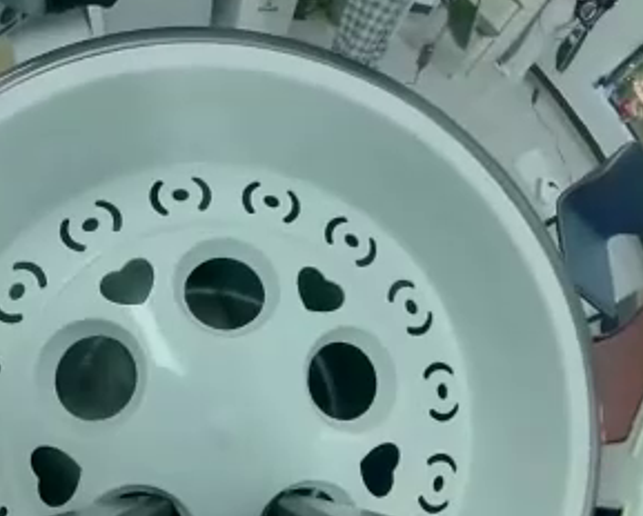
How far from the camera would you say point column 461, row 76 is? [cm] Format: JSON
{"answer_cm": 244.4}
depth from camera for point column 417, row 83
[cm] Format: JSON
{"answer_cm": 213.1}
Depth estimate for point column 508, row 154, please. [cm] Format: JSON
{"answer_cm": 236.2}
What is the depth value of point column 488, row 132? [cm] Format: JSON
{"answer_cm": 231.4}
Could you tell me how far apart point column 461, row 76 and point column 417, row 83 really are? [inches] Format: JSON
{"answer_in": 22.9}
